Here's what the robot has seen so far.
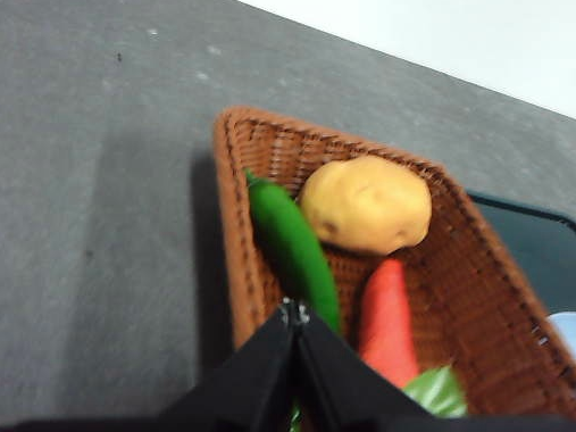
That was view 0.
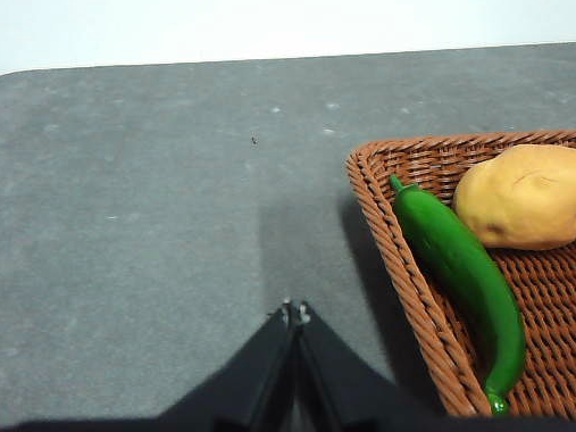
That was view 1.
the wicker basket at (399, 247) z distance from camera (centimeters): 25
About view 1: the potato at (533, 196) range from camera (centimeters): 29
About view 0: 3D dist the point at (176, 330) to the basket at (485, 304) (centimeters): 19
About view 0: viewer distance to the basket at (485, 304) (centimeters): 33
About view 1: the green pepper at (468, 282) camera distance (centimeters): 28
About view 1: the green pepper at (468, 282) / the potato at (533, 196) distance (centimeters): 7
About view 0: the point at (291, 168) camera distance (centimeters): 37
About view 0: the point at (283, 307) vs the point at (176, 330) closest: point at (283, 307)
